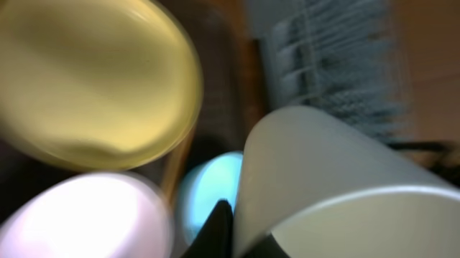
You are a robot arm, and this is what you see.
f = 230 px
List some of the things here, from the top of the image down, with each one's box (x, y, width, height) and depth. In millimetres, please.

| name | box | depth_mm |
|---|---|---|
| yellow bowl | [0, 0, 202, 171] | 223 |
| gray dish rack | [246, 0, 165, 143] | 343 |
| light blue cup | [178, 151, 65, 93] | 315 |

